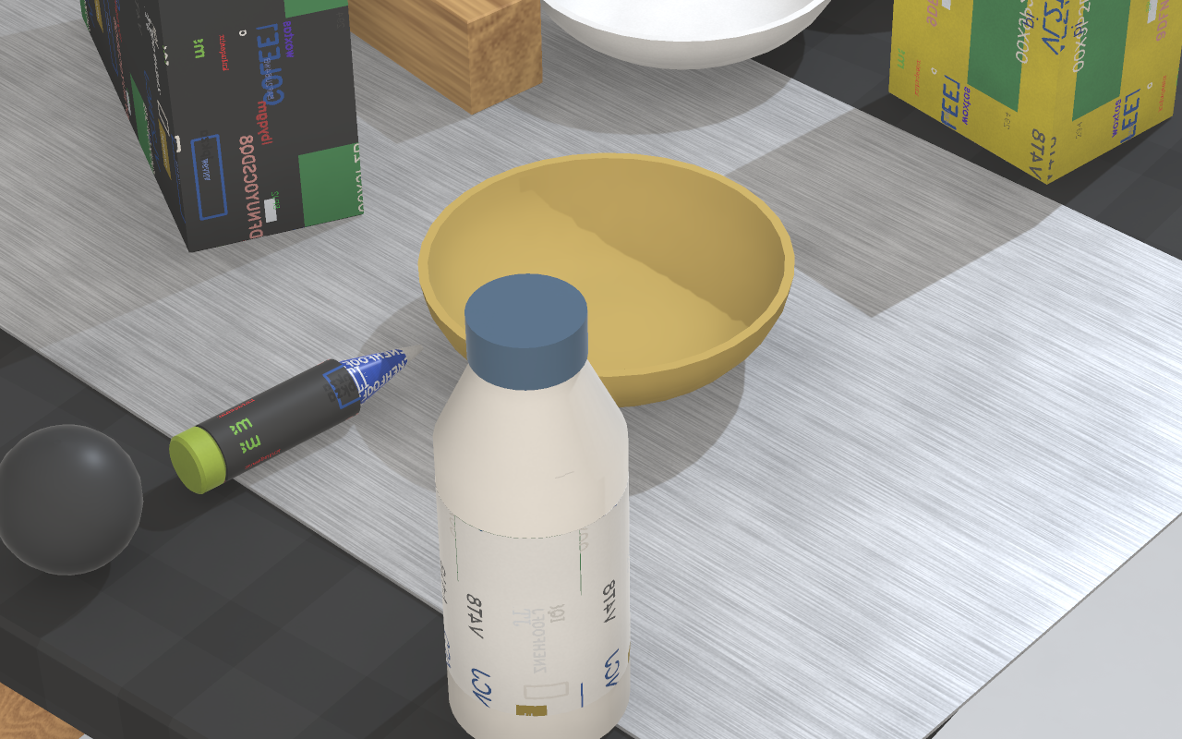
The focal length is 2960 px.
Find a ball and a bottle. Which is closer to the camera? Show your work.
Ball: pixel (68, 500), depth ≈ 81.4 cm
Bottle: pixel (533, 522), depth ≈ 73.0 cm
Comparison: 73.0 < 81.4
Closer to the camera: bottle
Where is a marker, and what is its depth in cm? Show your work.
Location: (281, 417)
Endpoints: (175, 471), (422, 347)
Span in the image = √((422 - 175)² + (471 - 347)²) = 276 px
Actual span ≈ 8.7 cm
Distance from the camera = focal length × actual span / span in the image = 2960 × 8.7 / 276 = 93.3 cm
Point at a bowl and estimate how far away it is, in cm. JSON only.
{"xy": [630, 260], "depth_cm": 94.3}
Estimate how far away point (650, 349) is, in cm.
91.0
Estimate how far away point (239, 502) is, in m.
0.865
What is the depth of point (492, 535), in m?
0.735
